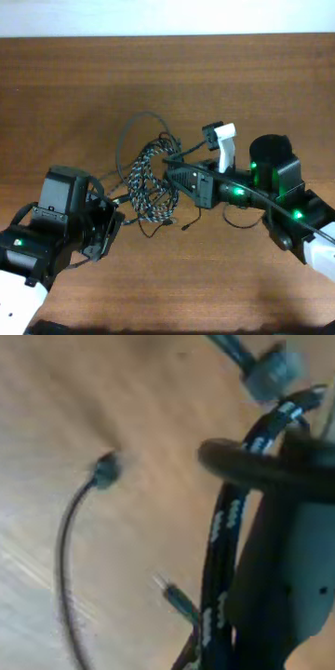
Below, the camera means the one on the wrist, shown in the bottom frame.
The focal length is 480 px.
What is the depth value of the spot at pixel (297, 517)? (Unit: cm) 7.2
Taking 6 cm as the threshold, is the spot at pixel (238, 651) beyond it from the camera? Yes.
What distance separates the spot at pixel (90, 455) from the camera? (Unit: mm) 265
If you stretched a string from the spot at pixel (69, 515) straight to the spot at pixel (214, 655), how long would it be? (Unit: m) 0.215
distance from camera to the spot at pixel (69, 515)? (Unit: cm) 28.1
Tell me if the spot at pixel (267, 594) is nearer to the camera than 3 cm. No.
